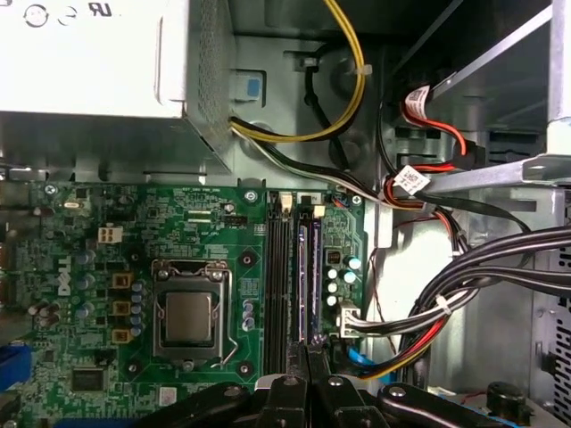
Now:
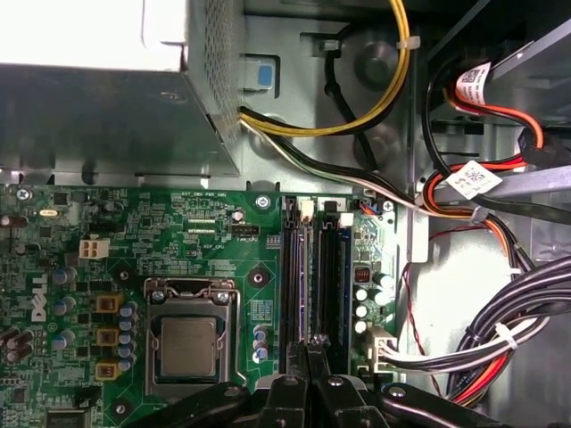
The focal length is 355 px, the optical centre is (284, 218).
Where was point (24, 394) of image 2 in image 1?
[53, 355]
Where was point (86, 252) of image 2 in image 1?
[104, 238]
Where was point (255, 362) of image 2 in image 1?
[244, 330]
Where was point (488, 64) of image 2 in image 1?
[428, 86]
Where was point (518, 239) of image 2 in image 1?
[461, 227]
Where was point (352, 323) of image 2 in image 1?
[324, 296]
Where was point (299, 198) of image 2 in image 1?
[281, 193]
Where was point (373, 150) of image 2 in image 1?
[345, 151]
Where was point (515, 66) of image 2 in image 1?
[446, 90]
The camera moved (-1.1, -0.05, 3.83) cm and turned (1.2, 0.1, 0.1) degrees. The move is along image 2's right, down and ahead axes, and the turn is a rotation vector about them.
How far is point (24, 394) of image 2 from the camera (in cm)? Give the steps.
Match in image 1: (53, 355)
Lens distortion: small
Without the rotation = (53, 355) rotated by (-1.2, -0.1, -0.1) degrees = (50, 364)
Shift in y = 364 - 394 = -30 px
Pixels from centre = 364 - 218 = 146 px
Depth = (focal length * move down - pixels from centre * move ahead) / shift = (355 * (-0.05) - 146 * 3.83) / (-30) = (-17.75 - 559.18) / (-30) = -576.93 / (-30) = 19.2 cm
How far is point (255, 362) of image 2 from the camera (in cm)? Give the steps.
Match in image 1: (244, 330)
Lens distortion: small
Without the rotation = (244, 330) rotated by (-1.2, -0.1, -0.1) degrees = (243, 338)
Shift in y = 338 - 362 = -24 px
Pixels from centre = 338 - 218 = 120 px
Depth = (focal length * move down - pixels from centre * move ahead) / shift = (355 * (-0.05) - 120 * 3.83) / (-24) = (-17.75 - 459.6) / (-24) = -477.35 / (-24) = 19.9 cm
